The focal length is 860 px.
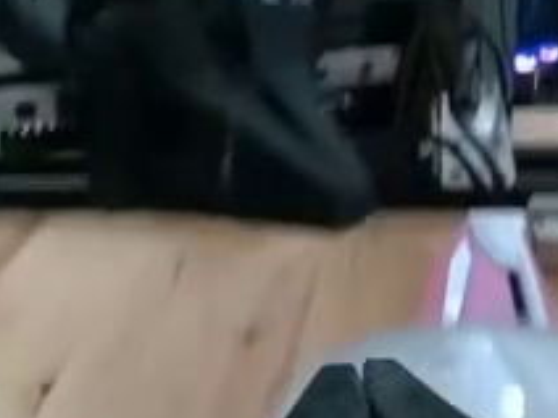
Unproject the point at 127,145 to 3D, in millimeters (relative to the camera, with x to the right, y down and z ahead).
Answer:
(-40, -17, 230)

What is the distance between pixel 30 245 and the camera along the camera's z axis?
613mm

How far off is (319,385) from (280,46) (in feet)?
0.53

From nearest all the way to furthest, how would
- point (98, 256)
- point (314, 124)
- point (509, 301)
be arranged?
1. point (314, 124)
2. point (509, 301)
3. point (98, 256)

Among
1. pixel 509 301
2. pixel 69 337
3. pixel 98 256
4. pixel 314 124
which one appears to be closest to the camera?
pixel 314 124

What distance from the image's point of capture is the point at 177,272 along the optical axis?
22.22 inches

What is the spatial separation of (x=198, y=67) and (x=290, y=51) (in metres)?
0.03

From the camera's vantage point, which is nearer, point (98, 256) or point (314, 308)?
point (314, 308)

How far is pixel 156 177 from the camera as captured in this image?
0.23 meters

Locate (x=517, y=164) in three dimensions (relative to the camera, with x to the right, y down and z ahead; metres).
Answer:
(0.172, -0.032, 0.618)

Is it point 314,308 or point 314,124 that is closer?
point 314,124

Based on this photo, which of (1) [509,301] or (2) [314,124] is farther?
(1) [509,301]

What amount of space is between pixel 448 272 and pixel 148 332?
0.18 m

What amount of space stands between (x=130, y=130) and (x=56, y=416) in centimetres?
26.2

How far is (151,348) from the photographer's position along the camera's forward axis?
488 mm

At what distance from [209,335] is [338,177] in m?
0.31

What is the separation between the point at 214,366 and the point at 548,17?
6.864ft

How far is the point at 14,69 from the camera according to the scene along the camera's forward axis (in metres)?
0.23

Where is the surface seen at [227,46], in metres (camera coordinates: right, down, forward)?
(-0.014, -0.045, 0.243)

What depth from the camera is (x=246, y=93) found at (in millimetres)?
221

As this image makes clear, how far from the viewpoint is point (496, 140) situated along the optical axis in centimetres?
63.5

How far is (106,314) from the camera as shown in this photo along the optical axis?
1.726ft

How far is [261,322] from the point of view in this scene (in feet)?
1.65
